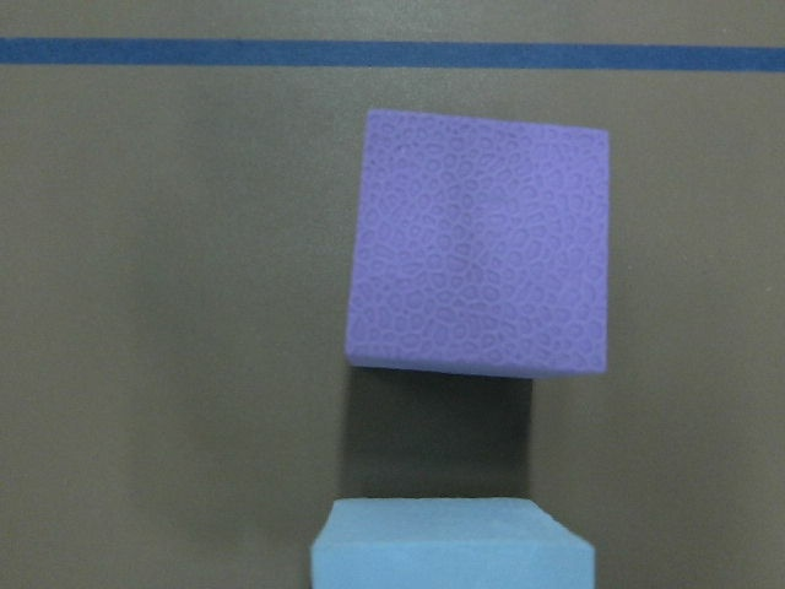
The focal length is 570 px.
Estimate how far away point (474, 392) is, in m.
0.190
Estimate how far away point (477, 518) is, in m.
0.143
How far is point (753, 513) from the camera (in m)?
0.189
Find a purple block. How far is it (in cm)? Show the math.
Pixel: (478, 275)
Edges: (356, 236), (607, 256)
Apparent size = sqrt((607 - 356)^2 + (256 - 236)^2) = 252 px
Actual size ≈ 6.1 cm
Distance = focal length * actual size / apparent size = 570 * 6.1 / 252 = 13.8 cm
